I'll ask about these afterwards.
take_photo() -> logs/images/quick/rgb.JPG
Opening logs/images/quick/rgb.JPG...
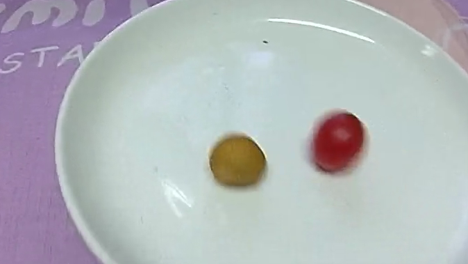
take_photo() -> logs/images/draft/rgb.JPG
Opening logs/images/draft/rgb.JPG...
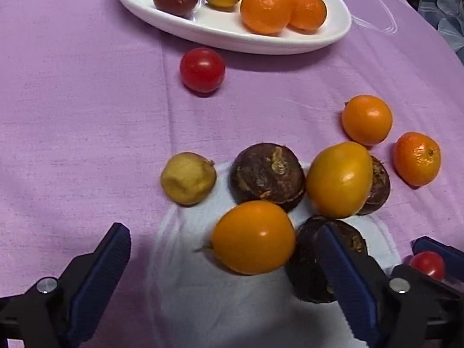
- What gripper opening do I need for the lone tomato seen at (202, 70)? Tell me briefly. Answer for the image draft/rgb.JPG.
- 1.2in wide.
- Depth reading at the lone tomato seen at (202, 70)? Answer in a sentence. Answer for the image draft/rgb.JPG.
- It's about 7.0in away.
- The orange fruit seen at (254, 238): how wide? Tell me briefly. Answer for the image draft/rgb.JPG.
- Approximately 1.5in.
